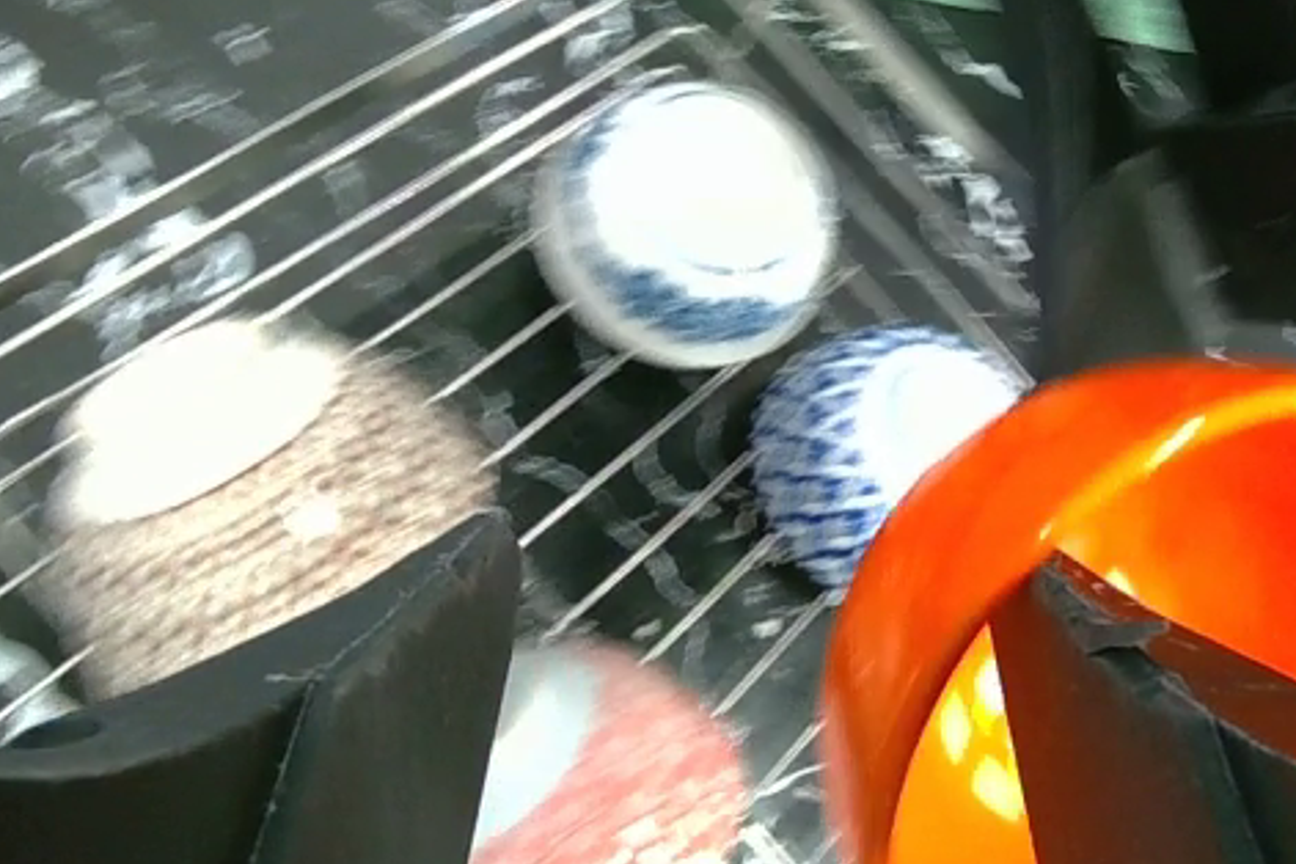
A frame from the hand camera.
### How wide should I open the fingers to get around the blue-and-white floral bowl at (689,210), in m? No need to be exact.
0.12

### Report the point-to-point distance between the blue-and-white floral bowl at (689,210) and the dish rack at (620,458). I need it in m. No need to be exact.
0.10

